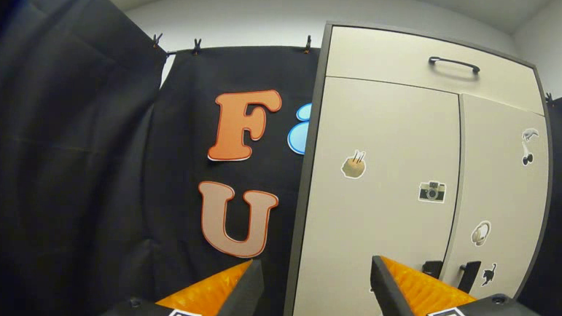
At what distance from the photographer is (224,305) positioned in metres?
0.084

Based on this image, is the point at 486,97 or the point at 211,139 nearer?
the point at 486,97

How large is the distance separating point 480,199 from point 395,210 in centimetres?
16.5

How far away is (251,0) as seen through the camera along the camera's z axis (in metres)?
1.162

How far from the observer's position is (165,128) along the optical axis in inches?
35.17

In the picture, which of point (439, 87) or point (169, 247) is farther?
point (169, 247)

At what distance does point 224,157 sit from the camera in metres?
0.859

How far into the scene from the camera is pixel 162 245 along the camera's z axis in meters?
0.812

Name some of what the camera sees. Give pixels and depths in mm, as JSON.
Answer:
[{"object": "shoe cabinet", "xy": [404, 210], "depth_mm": 330}, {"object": "black bar handle", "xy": [476, 70], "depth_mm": 321}]

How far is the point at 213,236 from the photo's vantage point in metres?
0.828

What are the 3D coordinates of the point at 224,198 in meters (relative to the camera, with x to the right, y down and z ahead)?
(-0.212, 0.167, 0.832)

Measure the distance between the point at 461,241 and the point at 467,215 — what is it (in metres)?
0.053

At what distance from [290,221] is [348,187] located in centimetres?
47.7

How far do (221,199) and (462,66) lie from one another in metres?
0.862

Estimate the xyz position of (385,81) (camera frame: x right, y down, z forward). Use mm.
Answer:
(186, -160, 373)

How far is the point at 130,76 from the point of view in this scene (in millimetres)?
770

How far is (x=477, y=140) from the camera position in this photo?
0.997 ft

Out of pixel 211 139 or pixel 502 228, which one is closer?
pixel 502 228
